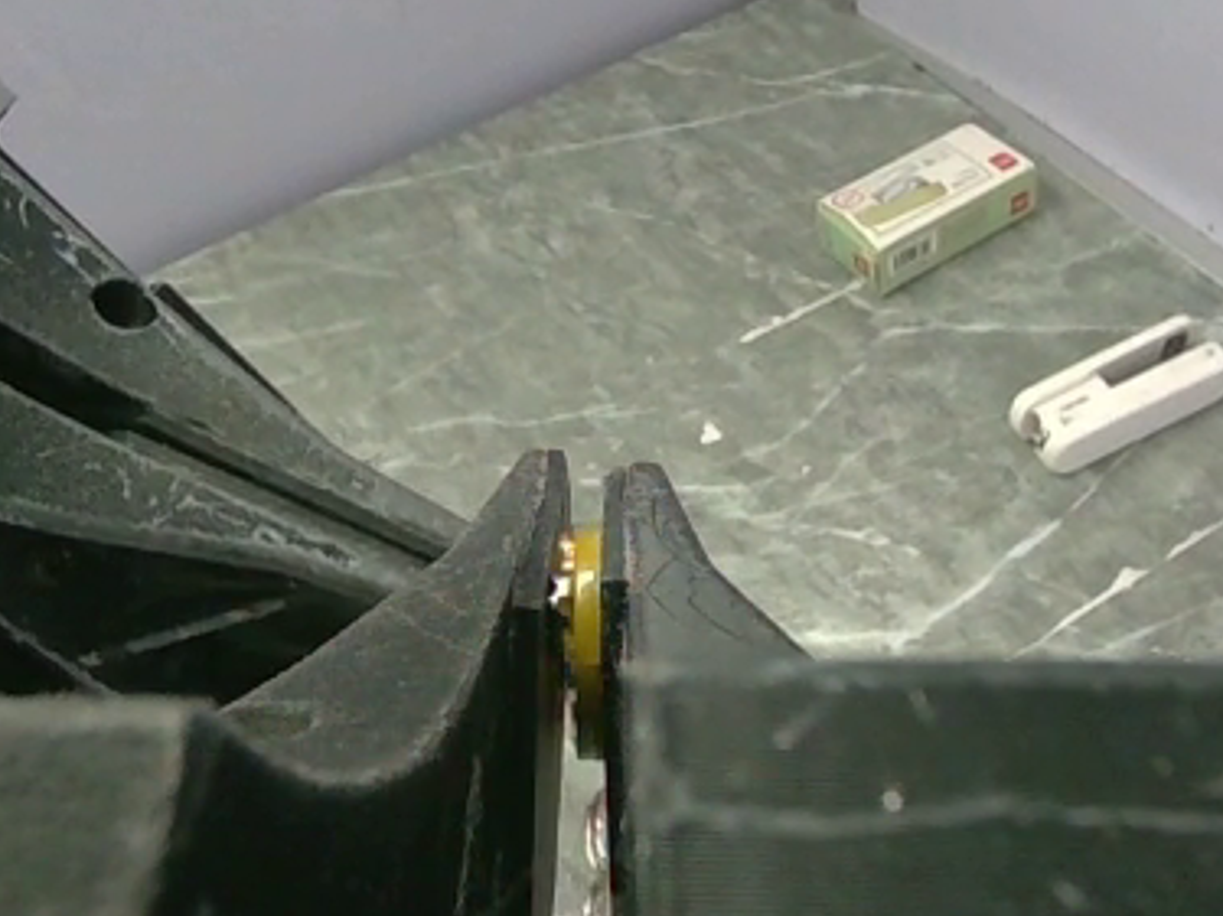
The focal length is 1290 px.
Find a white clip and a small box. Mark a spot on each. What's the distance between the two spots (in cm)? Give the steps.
White clip: at (1156, 376), depth ≈ 59.9 cm
Small box: at (944, 197), depth ≈ 69.5 cm
Offset in the image plane ≈ 12.2 cm
Depth offset = 69.5 - 59.9 = 9.6 cm
Total distance = sqrt(offset in the image plane^2 + depth offset^2) = sqrt(12.2^2 + 9.6^2) = 15.5 cm
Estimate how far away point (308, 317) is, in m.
0.759
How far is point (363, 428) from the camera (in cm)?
68.9
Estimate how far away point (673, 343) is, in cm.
69.9
